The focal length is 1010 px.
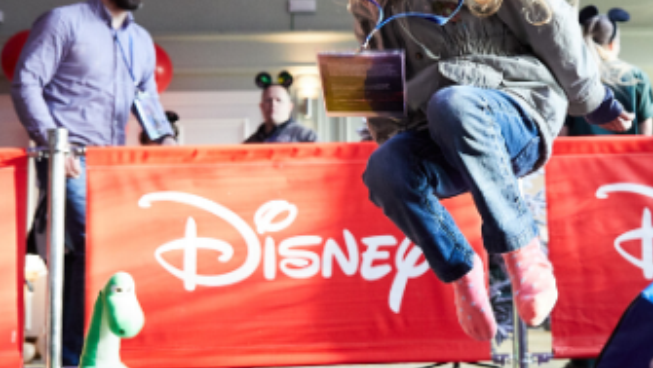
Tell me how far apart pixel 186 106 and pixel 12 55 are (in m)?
1.70

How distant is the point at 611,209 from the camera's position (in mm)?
3656

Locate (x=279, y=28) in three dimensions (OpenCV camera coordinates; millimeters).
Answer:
(-446, -1550, 10235)

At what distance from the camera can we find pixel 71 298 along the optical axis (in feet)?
13.4

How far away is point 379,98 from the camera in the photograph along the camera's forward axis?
1.99 m

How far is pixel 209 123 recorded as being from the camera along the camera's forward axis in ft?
34.0

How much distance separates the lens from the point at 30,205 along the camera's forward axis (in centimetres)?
386

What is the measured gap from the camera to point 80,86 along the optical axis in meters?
4.36

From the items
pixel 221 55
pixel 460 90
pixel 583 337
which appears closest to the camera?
pixel 460 90

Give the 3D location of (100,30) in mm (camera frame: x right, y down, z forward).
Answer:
(-927, -640, 4388)

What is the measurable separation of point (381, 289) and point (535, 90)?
1.79m

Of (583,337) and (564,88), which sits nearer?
(564,88)

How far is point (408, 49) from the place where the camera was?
2.03 m

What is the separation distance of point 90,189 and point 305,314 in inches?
35.4

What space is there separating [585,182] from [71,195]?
1939 mm

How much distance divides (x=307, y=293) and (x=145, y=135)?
124 cm

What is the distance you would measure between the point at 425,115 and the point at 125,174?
6.73 ft

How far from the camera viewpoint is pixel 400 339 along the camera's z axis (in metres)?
3.64

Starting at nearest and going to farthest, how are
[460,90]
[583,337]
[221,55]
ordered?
[460,90] < [583,337] < [221,55]

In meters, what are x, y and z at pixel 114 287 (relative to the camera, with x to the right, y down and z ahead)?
(-0.53, 0.26, 2.68)

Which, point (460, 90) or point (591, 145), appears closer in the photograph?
point (460, 90)

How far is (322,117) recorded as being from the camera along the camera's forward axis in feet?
34.2
